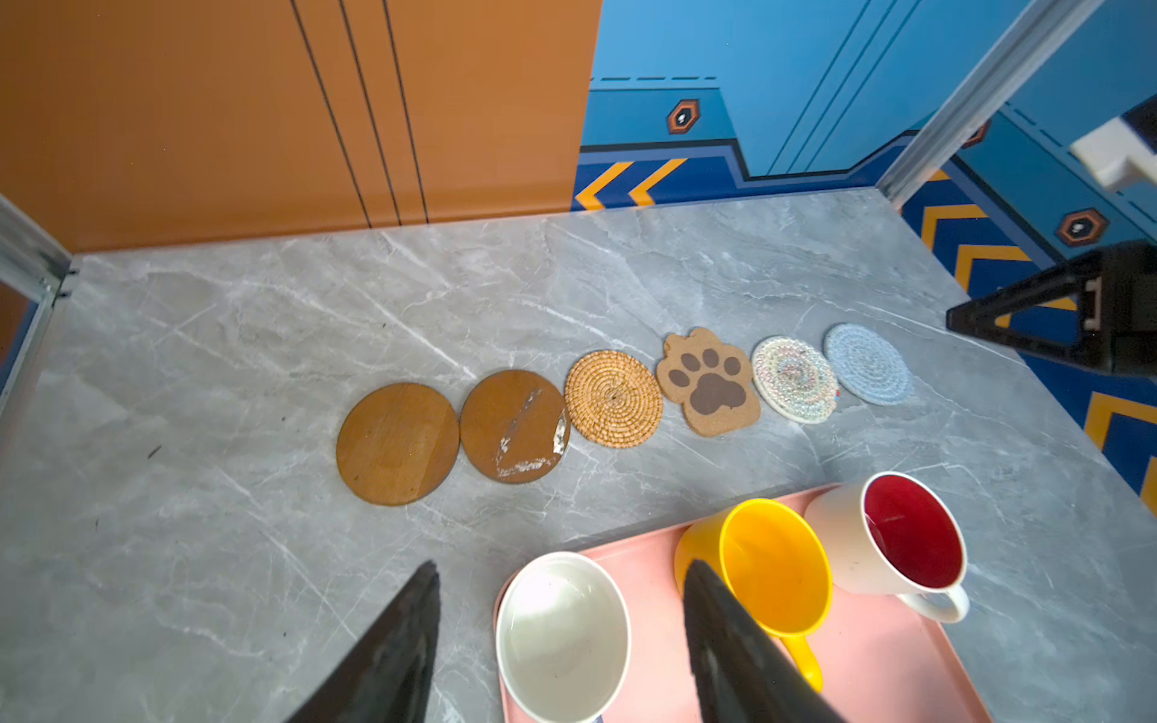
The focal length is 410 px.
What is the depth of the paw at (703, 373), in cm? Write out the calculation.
True span ≈ 11.9 cm
Edges: (693, 330), (719, 434)
Apparent span = √((719 − 693)² + (434 − 330)²) = 107 px
Distance from the camera = focal length × true span ÷ apparent span = 410 × 11.9 ÷ 107 = 45.6 cm
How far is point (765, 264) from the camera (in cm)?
56.8
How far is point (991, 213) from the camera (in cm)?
60.7
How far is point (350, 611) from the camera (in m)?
0.321
